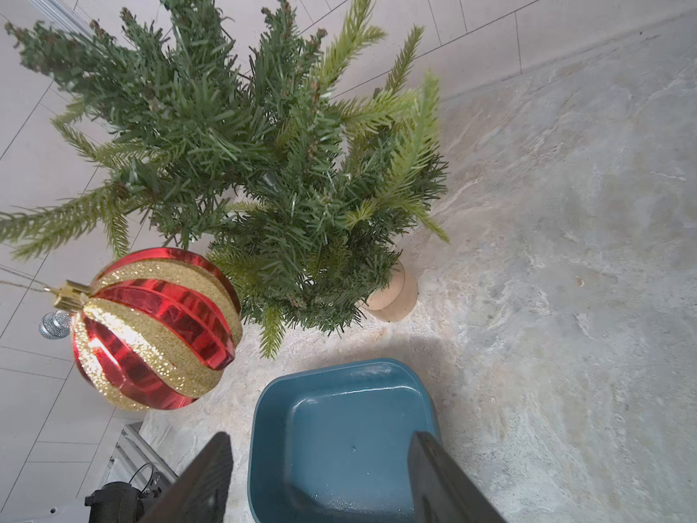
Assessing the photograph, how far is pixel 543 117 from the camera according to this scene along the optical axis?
0.431m

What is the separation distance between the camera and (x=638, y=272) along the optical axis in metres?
0.309

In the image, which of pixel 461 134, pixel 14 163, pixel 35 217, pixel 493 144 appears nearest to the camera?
pixel 35 217

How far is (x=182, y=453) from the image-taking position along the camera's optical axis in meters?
0.527

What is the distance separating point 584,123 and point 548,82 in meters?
0.092

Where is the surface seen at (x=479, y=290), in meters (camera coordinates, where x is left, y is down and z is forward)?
(-0.158, 0.035, 0.377)

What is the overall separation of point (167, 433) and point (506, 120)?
82.2cm

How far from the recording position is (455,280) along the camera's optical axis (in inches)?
15.66

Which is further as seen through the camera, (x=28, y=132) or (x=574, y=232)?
(x=28, y=132)

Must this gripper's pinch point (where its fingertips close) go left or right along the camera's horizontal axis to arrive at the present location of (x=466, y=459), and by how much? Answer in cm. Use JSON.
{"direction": "right", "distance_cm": 13.0}

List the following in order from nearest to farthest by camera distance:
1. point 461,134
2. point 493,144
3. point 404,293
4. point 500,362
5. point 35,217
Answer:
point 35,217, point 500,362, point 404,293, point 493,144, point 461,134

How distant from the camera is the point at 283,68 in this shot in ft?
0.706

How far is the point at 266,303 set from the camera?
0.778 feet

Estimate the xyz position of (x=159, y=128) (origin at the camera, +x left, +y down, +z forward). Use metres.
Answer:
(0.119, -0.077, 0.176)

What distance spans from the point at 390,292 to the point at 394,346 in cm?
7.4

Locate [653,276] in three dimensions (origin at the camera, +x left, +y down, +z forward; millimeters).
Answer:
(-280, 14, 303)

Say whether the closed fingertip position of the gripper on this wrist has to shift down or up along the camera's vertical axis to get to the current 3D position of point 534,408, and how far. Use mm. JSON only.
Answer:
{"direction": "down", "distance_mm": 80}

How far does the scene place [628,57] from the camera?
0.406 metres

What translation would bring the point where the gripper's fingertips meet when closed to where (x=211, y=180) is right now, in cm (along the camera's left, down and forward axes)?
(8.3, -10.6, 9.9)

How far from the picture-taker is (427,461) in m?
0.079

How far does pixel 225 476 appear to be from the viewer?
0.078 metres

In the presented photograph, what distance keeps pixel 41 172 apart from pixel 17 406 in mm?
461

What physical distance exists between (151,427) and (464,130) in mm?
848

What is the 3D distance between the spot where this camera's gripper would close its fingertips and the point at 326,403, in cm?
35.1

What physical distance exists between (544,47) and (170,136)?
53.0cm

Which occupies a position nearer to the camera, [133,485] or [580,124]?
[580,124]

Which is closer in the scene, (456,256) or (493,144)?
(456,256)
